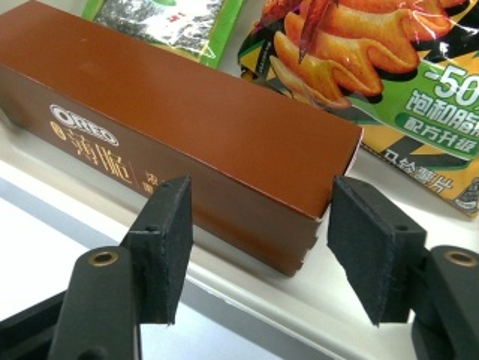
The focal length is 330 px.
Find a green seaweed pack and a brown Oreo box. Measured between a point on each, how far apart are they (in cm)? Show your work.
Green seaweed pack: pixel (165, 15), depth ≈ 19.8 cm
Brown Oreo box: pixel (165, 113), depth ≈ 12.5 cm
Gap in the image plane ≈ 7.6 cm
Depth gap = 19.8 - 12.5 = 7.3 cm
Straight-line distance = √(gap in the image plane² + depth gap²) = √(7.6² + 7.3²) = 10.5 cm
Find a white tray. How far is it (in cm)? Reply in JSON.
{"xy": [30, 186], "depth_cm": 14.0}
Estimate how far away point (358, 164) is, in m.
0.182
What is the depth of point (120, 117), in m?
0.124
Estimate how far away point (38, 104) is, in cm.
14.8
